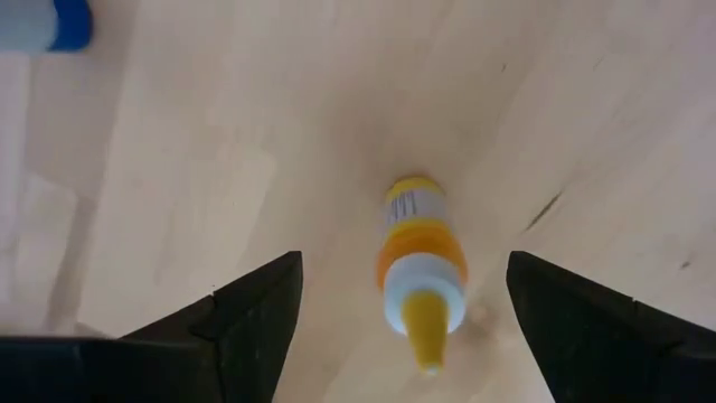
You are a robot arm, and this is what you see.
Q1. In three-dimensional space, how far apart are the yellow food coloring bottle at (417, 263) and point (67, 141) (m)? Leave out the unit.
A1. 0.216

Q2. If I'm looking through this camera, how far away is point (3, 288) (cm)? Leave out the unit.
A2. 25.2

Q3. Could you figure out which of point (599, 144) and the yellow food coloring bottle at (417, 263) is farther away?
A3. point (599, 144)

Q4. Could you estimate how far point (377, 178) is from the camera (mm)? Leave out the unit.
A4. 202

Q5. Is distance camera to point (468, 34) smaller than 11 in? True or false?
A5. True.

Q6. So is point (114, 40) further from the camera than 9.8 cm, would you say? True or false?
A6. True.

